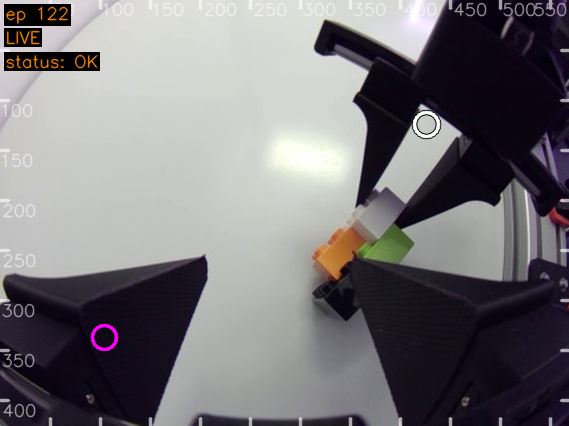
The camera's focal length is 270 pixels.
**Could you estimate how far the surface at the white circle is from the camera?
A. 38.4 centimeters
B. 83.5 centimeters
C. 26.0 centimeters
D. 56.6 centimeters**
C

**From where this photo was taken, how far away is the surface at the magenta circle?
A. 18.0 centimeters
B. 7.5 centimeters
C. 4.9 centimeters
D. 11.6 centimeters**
C

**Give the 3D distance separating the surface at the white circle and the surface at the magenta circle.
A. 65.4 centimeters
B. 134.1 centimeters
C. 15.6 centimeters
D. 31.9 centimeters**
D

